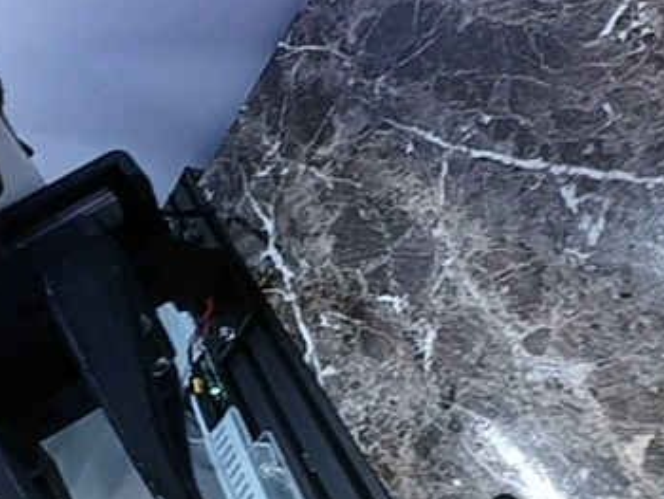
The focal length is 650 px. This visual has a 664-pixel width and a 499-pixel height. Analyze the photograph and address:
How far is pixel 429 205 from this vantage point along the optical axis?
0.44 meters

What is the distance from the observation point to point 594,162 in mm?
344

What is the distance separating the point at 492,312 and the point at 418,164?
0.448 feet

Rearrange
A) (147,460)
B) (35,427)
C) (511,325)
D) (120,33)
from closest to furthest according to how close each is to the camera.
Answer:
(147,460) → (35,427) → (511,325) → (120,33)

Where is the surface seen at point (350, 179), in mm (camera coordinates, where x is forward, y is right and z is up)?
(520, 15, 56)

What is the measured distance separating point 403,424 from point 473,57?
0.26m

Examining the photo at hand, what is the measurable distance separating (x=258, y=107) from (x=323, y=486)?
1.402ft

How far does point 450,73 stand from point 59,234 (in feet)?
1.23

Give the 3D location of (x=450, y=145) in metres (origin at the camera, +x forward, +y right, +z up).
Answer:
(0.443, 0.083, 0.071)

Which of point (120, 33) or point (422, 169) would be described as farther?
point (120, 33)

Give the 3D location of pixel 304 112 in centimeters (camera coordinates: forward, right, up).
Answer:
(61.4, -2.5, 13.0)

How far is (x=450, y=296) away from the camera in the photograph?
397 mm

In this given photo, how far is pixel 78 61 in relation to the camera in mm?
666

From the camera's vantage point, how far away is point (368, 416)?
0.41 meters

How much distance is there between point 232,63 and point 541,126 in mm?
459

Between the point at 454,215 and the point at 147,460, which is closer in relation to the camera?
the point at 147,460

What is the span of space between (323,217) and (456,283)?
16.4 cm

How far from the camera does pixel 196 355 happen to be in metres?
0.60

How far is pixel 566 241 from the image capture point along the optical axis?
0.34 meters

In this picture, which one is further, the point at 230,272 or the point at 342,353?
the point at 230,272

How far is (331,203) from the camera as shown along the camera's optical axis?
52.8 centimetres

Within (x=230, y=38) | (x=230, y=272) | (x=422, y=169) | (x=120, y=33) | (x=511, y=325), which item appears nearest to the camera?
(x=511, y=325)

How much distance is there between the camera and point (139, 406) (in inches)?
5.30
